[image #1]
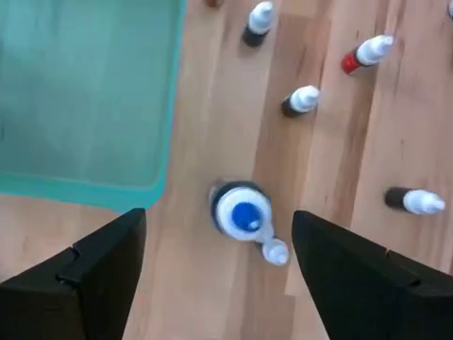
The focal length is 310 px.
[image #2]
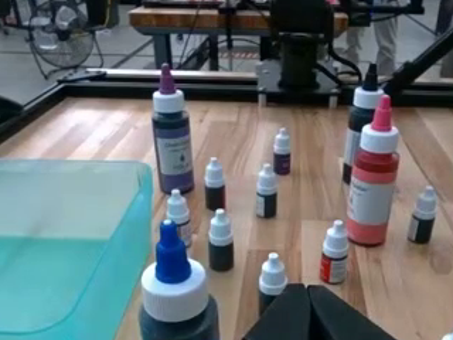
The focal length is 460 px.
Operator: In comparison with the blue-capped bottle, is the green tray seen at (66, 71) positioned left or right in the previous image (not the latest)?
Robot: Left
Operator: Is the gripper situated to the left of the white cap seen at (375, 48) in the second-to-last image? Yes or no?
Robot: Yes
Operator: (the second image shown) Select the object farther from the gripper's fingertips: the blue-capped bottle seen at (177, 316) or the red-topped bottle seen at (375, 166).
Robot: The red-topped bottle
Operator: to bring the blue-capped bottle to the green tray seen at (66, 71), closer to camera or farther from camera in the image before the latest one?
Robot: Farther
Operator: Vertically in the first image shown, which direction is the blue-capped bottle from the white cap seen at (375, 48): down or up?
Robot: Down
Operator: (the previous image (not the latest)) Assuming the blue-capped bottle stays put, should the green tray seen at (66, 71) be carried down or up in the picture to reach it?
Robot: Down
